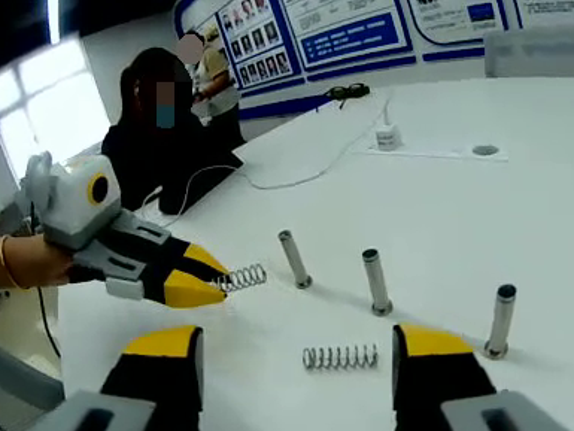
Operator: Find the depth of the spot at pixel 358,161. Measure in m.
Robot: about 0.516 m
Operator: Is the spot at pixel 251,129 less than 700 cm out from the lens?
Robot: yes
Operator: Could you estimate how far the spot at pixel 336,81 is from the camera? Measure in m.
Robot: about 2.657 m
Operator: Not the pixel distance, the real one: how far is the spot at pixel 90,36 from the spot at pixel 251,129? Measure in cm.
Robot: about 290.3 cm
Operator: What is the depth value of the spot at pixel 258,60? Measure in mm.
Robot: about 3226 mm
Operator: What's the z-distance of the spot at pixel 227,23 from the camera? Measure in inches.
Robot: about 126.4 in
